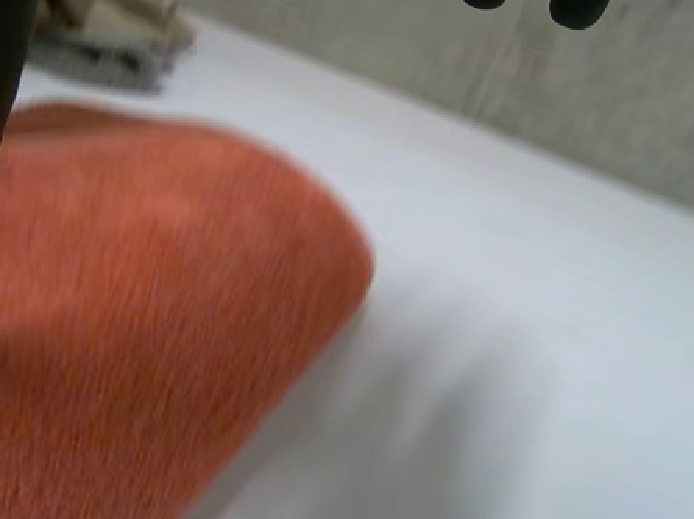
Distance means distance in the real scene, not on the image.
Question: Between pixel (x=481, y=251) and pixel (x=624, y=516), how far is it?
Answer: 18.0 centimetres

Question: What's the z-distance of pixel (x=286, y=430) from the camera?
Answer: 21.3 centimetres

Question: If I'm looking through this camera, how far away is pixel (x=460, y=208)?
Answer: 43.3 centimetres

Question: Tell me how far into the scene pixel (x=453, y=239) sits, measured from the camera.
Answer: 38.4 centimetres

